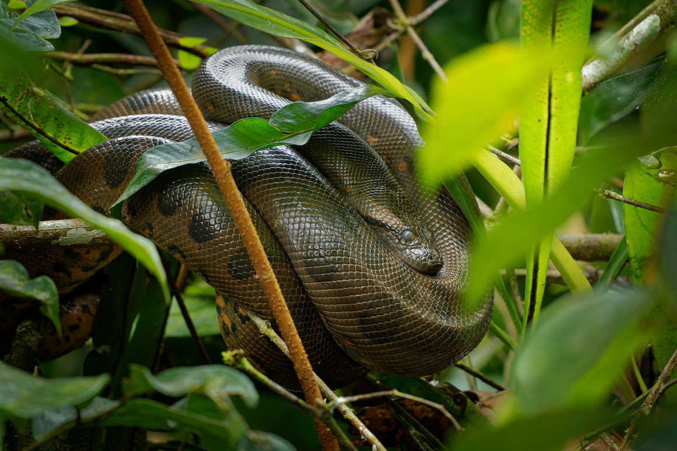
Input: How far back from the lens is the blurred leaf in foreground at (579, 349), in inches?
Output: 22.0
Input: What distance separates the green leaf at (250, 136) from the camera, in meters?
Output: 0.906
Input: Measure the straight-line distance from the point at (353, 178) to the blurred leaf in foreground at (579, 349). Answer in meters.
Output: 0.670
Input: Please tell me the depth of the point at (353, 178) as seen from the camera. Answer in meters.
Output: 1.187
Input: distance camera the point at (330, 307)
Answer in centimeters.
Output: 94.3
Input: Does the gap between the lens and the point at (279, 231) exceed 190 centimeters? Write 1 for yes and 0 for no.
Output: 0
